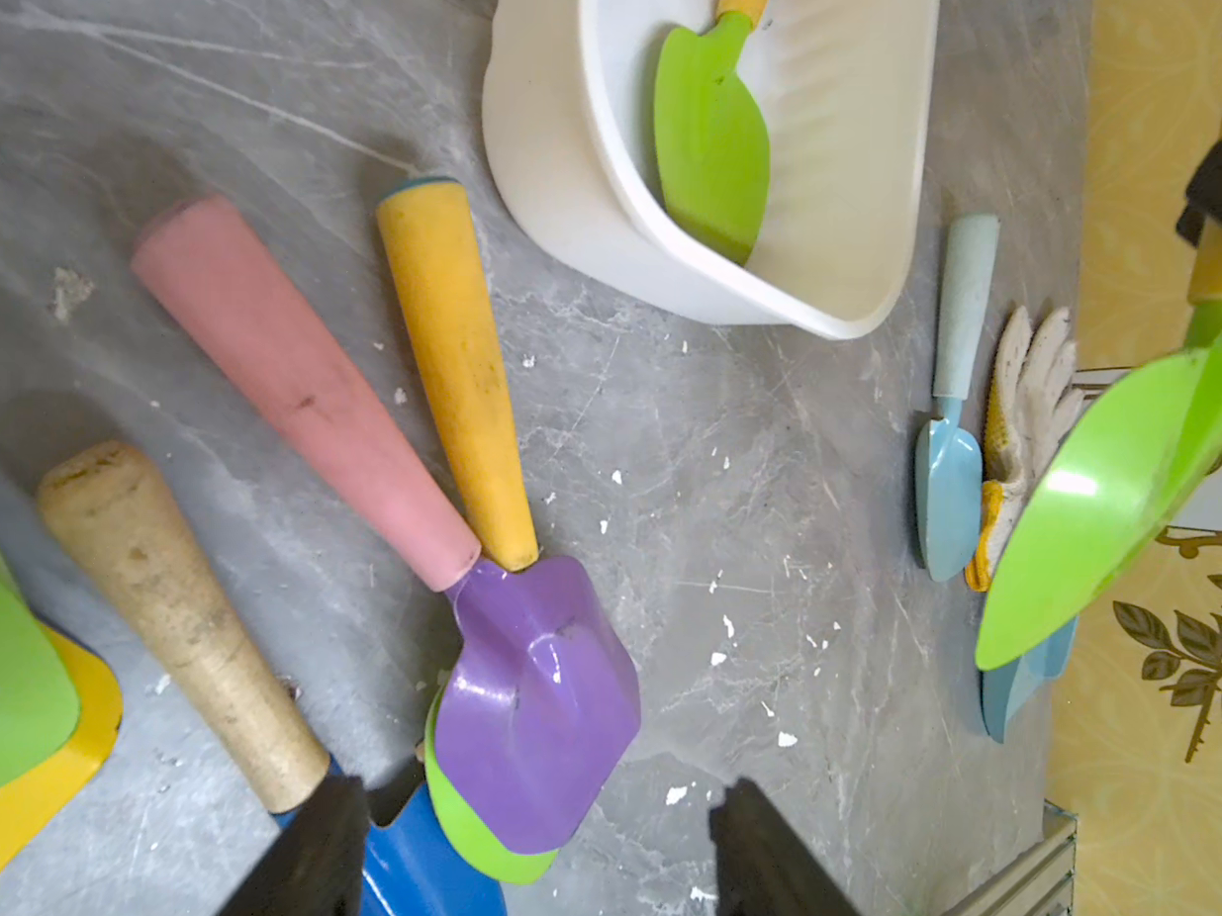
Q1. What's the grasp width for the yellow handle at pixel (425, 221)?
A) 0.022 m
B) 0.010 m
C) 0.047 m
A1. A) 0.022 m

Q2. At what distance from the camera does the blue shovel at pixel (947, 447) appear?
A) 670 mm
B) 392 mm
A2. B) 392 mm

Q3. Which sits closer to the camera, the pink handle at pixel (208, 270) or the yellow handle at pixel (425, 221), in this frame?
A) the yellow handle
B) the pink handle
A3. B) the pink handle

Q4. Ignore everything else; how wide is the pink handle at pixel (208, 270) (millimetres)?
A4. 22 mm

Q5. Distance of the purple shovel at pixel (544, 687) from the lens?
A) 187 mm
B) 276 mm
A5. A) 187 mm

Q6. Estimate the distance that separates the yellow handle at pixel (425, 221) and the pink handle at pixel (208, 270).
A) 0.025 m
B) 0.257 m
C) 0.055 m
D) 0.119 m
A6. C) 0.055 m

